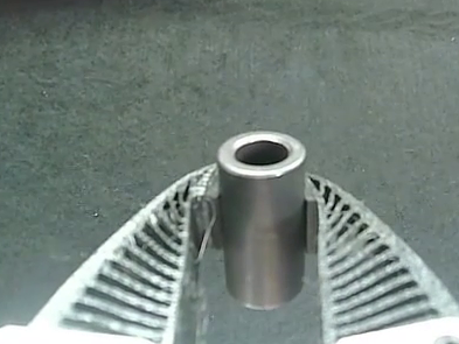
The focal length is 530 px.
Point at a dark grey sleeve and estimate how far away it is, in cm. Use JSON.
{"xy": [261, 230], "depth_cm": 11.7}
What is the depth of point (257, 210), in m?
0.114
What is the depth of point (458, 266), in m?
0.263
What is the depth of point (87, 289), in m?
0.088
